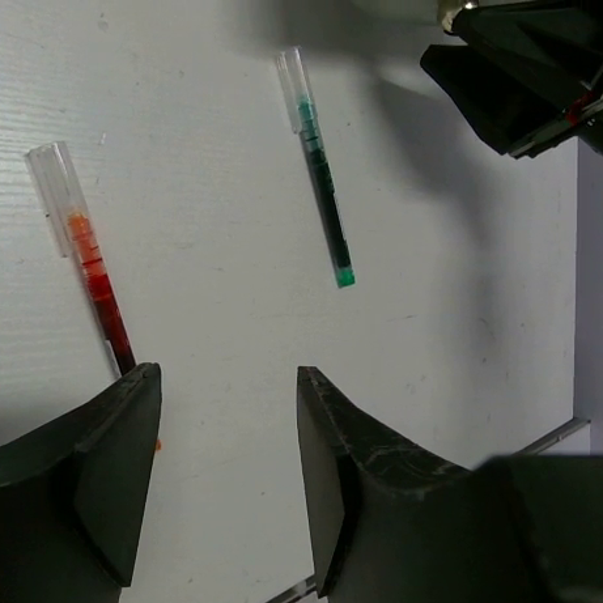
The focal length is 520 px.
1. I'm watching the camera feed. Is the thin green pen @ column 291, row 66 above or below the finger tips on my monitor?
above
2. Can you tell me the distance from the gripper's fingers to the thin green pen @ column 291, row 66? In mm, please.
216mm
